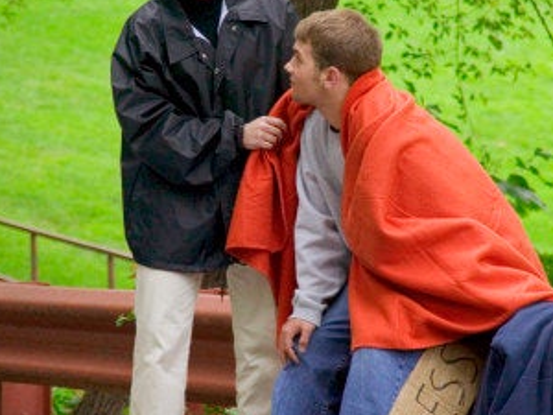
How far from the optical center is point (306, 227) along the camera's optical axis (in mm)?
9399

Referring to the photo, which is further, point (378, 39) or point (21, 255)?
point (21, 255)

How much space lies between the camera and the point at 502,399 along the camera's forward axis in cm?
844

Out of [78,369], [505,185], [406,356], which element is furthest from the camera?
[505,185]

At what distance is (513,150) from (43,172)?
9381 millimetres

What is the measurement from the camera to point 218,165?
9874 millimetres

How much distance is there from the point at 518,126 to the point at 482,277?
64862 millimetres

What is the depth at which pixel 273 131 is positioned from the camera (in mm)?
9710

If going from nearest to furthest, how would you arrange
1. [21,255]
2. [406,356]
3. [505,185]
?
[406,356] < [505,185] < [21,255]

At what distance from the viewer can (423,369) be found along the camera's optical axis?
8698mm

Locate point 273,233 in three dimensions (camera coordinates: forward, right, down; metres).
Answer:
(9.71, -0.01, 0.07)

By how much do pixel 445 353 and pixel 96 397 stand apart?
24.6 feet

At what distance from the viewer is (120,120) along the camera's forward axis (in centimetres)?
990

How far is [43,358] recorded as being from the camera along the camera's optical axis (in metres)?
12.8

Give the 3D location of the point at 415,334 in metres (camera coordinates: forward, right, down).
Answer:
(8.67, 0.35, 0.32)

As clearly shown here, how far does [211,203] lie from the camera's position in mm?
10039

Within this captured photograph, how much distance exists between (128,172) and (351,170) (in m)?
1.29

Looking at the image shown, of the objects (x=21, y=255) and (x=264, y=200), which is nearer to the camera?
(x=264, y=200)

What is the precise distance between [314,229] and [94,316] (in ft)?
9.78

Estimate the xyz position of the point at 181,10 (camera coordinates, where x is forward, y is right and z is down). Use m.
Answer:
(10.06, -0.27, -0.57)

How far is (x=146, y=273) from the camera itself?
10149 millimetres

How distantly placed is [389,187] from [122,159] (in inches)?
61.1

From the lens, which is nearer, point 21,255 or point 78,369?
point 78,369
